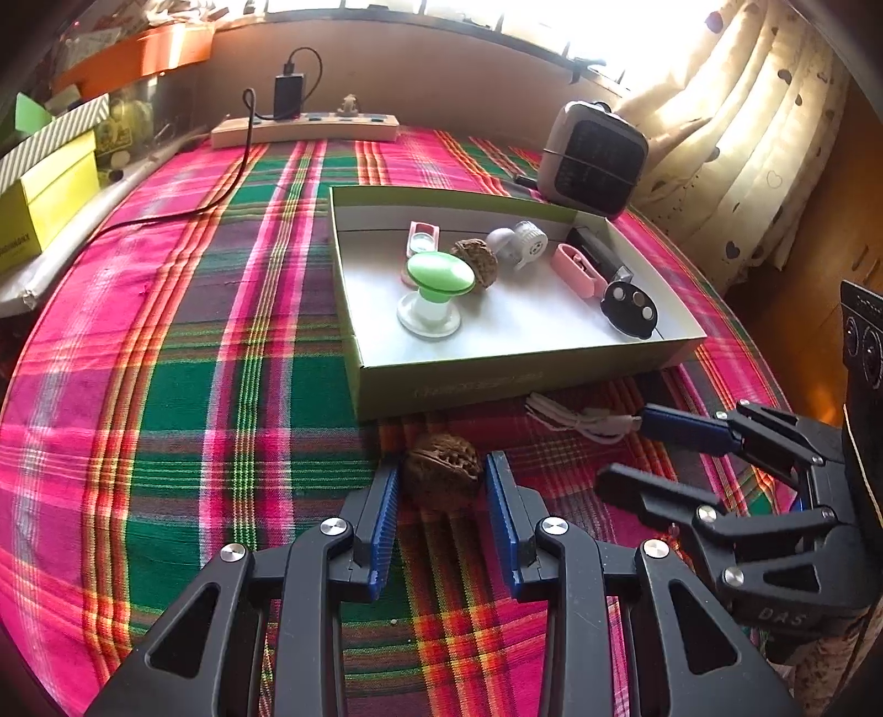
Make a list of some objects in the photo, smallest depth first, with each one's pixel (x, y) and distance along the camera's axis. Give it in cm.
- green suction cup holder: [439, 277]; 15.0 cm
- white cable: [599, 426]; 15.9 cm
- green cardboard box lid: [528, 332]; 19.2 cm
- black round device: [628, 308]; 21.1 cm
- pink wristband: [567, 261]; 22.8 cm
- wooden power strip: [308, 126]; 32.0 cm

